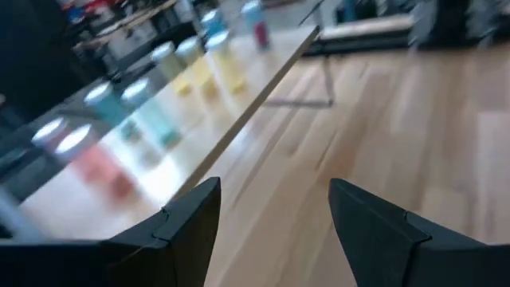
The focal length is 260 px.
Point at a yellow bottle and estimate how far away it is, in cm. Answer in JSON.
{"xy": [218, 48], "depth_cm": 27.4}
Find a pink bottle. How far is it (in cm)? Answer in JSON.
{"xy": [80, 151], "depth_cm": 19.9}
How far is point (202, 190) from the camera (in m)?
0.09
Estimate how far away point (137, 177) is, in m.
0.23
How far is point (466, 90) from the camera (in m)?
0.38
